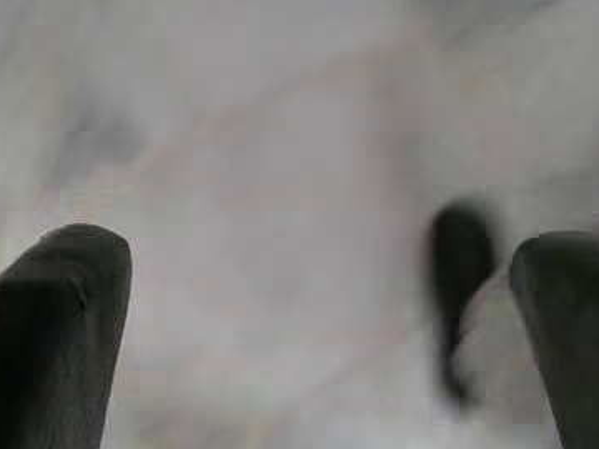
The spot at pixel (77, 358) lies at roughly 73 mm from the camera.
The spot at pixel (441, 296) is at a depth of 605 mm.
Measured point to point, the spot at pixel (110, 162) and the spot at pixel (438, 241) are 314 mm apart.
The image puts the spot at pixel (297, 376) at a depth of 620 mm.
